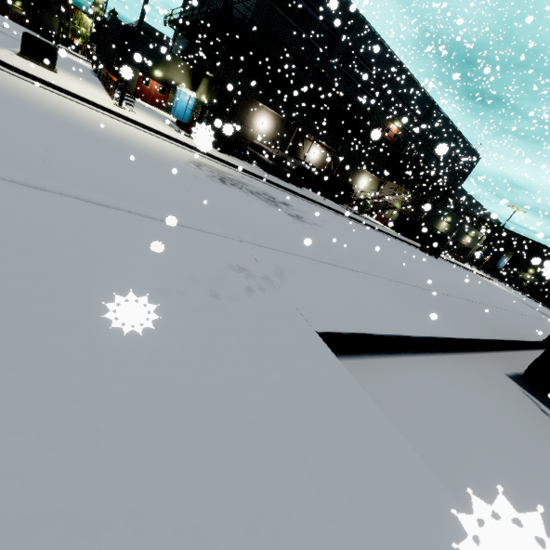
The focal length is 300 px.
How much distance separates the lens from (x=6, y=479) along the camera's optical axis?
1.28m

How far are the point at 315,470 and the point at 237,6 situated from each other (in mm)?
34088

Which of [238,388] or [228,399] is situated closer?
[228,399]

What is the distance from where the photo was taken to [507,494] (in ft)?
11.5

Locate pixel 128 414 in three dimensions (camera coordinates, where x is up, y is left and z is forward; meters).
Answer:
(-0.83, 0.87, 1.77)

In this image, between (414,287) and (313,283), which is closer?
(313,283)

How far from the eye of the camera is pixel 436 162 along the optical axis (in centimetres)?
4215

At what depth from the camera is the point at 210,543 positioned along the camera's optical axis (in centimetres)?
141

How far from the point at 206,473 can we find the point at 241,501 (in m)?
0.24

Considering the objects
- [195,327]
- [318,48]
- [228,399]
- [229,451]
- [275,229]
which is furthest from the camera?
[318,48]

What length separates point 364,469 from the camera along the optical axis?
7.28 feet

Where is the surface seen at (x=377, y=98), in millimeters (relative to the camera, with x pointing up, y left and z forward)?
(19073, -11091, 32150)

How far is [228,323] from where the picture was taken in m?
3.05

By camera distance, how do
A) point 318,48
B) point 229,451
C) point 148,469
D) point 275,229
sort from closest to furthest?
point 148,469 < point 229,451 < point 275,229 < point 318,48

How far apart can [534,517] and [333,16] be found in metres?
34.0

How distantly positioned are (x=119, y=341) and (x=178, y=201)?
5245 millimetres

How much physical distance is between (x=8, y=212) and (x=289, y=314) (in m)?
3.19

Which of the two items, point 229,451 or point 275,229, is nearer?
point 229,451

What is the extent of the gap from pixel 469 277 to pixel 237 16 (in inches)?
1268

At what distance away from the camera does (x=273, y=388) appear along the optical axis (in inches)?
99.6

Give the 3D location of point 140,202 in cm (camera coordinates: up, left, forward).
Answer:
(138, 255, 567)

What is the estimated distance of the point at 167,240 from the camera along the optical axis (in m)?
4.13

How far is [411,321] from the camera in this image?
612 centimetres
